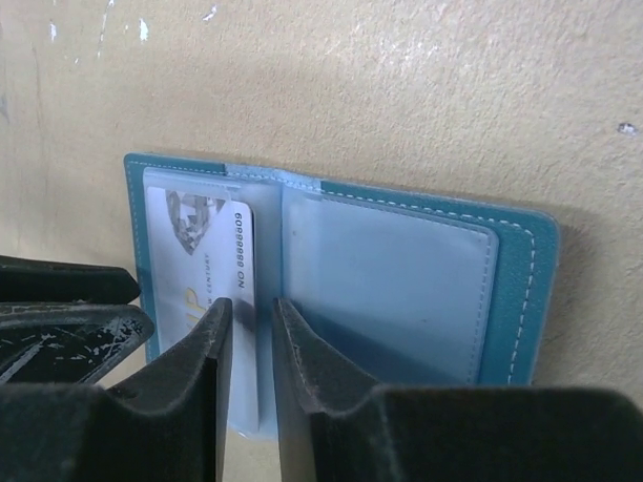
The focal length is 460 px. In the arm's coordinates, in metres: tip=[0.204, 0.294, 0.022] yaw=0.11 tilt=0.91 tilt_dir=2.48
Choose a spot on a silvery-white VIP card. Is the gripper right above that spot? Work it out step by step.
Silvery-white VIP card: pixel (200, 225)
Where the gripper would land: (251, 306)
Offset right in the picture ≈ -0.022 m
Offset up in the picture ≈ 0.024 m
Picture right, in the arm's axes = (cos(yaw), sin(yaw)) = (cos(0.11), sin(0.11)) = (0.994, 0.110)
Picture up, in the arm's axes = (-sin(yaw), cos(yaw)) = (-0.110, 0.994)
Move = offset right · picture right + offset up · picture up = -0.022 · (0.994, 0.110) + 0.024 · (-0.110, 0.994) = (-0.025, 0.021) m
Target = tip + move = (0.204, 0.294) + (-0.025, 0.021) = (0.179, 0.315) m
Distance to move = √((-0.025)² + 0.021²) = 0.033 m
Lined up (within 0.02 m)? 0.033 ≥ 0.02, so no
